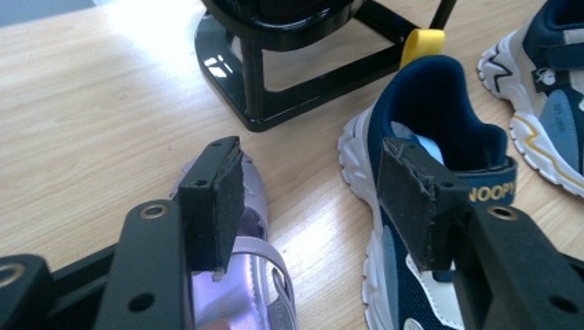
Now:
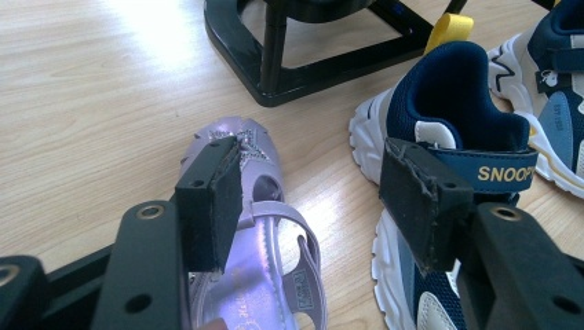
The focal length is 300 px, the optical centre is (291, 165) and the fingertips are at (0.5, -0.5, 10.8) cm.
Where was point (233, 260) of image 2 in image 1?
[220, 291]
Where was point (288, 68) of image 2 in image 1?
[277, 90]
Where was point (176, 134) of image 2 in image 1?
[169, 167]
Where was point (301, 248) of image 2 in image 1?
[277, 286]
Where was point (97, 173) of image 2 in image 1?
[95, 212]
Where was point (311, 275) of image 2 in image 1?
[286, 311]
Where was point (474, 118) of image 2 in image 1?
[457, 131]
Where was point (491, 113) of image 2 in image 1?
[473, 125]
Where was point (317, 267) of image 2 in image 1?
[291, 304]
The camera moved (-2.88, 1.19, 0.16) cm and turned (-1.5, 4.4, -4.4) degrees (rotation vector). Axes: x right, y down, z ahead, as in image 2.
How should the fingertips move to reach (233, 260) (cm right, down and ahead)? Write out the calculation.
In image 1: (220, 291)
Lens distortion: small
Corrected for the turn = (220, 291) rotated by (1.5, -4.4, 4.4) degrees = (187, 278)
Shift in x = 187 − 233 = -46 px
Pixels from centre = 187 − 291 = -104 px
Depth = (focal length × move right − pixels from centre × move ahead) / shift = (300 × (-2.88) − (-104) × 0.16) / (-46) = (-864 − (-16.64)) / (-46) = -847.36 / (-46) = 18.4 cm
Right of the camera = (x − centre x) × depth / focal length = (233 − 291) × 18.4 / 300 = -3.6 cm
Down from the camera = (y − centre y) × depth / focal length = (260 − 165) × 18.4 / 300 = 5.8 cm
From the fingertips = (right, down, depth) − fingertips = (-3.6, 5.8, 18.4) − (0.5, -0.5, 10.8) = (-4.1, 6.3, 7.6) cm
Would closing now pinch that exact spot? no
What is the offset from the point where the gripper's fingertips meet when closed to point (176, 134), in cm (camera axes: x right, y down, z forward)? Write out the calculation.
In image 1: (169, 167)
Lens distortion: small
Corrected for the turn = (169, 167) rotated by (1.5, -4.4, 4.4) degrees = (142, 148)
Shift in x = 142 − 176 = -34 px
Pixels from centre = 142 − 291 = -149 px
Depth = (focal length × move right − pixels from centre × move ahead) / shift = (300 × (-2.88) − (-149) × 0.16) / (-34) = (-864 − (-23.84)) / (-34) = -840.16 / (-34) = 24.7 cm
Right of the camera = (x − centre x) × depth / focal length = (176 − 291) × 24.7 / 300 = -9.5 cm
Down from the camera = (y − centre y) × depth / focal length = (134 − 165) × 24.7 / 300 = -2.6 cm
From the fingertips = (right, down, depth) − fingertips = (-9.5, -2.6, 24.7) − (0.5, -0.5, 10.8) = (-10.0, -2.1, 13.9) cm
Would closing now pinch that exact spot? no
